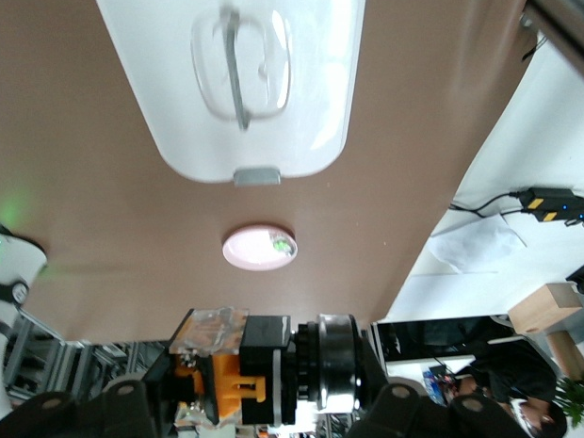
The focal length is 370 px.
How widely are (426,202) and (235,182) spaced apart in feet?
1.630

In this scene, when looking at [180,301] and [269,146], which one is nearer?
[269,146]

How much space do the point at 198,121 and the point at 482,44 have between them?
424 mm

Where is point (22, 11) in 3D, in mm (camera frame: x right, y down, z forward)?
(-333, -255, 455)

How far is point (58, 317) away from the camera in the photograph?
3.880ft

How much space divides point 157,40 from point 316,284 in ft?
2.894

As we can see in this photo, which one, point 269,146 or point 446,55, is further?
point 446,55

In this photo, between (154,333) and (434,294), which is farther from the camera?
(154,333)

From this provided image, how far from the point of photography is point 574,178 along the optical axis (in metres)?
0.810

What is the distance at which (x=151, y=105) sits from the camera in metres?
0.403

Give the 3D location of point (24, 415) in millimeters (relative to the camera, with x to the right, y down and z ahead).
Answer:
(-72, 53, 97)

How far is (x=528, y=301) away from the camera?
1.339m

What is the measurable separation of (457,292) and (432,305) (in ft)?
0.388

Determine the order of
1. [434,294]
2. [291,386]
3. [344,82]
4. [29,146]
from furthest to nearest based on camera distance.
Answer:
1. [434,294]
2. [29,146]
3. [344,82]
4. [291,386]

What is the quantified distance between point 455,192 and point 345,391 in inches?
30.26

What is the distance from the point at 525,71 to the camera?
566 mm

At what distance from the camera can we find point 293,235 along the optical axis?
2.930 ft

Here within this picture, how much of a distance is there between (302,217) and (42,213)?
1.805ft

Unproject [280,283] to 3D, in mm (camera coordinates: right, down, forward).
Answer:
(-35, 192, 1090)

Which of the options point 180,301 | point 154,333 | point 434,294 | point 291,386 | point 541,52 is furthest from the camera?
point 154,333

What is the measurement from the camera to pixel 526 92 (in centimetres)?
61.1

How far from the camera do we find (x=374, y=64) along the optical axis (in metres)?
0.544

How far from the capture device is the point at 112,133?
0.611 metres
